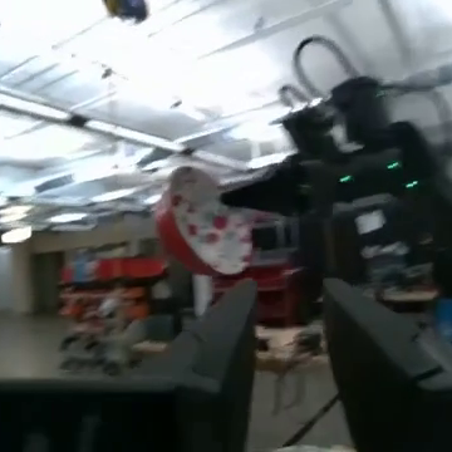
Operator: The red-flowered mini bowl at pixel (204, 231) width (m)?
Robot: Edge to edge, the red-flowered mini bowl at pixel (204, 231) spans 0.110 meters.
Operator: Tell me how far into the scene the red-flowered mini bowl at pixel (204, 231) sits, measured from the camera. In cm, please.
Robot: The range from the camera to the red-flowered mini bowl at pixel (204, 231) is 44.3 centimeters.
